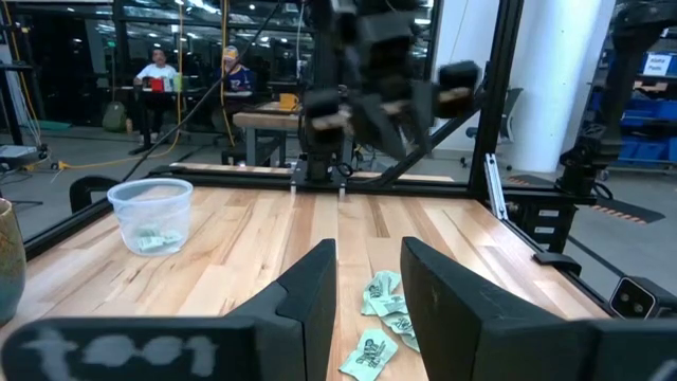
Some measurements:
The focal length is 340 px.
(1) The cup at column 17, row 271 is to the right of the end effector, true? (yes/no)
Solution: no
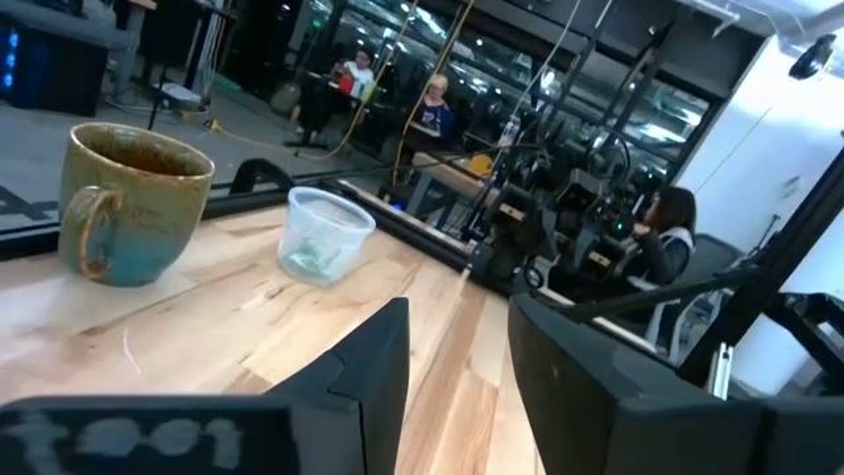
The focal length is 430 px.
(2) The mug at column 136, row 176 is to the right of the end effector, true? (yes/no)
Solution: no
